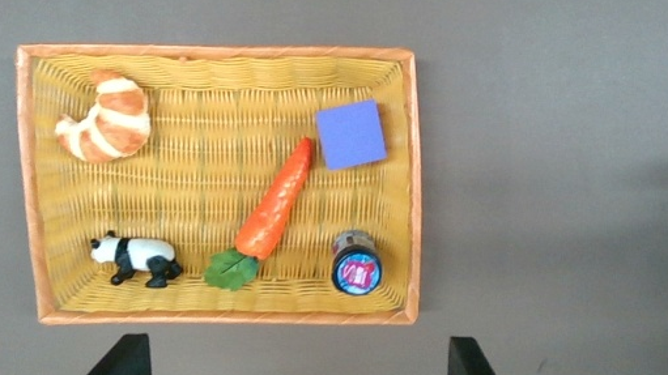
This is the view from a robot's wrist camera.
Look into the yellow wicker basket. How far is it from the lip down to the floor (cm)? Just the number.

6.6

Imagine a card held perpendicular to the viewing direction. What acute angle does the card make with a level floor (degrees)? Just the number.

7

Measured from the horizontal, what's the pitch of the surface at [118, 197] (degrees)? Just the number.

1

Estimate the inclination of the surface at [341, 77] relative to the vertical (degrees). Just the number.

26

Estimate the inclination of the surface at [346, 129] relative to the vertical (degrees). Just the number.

87

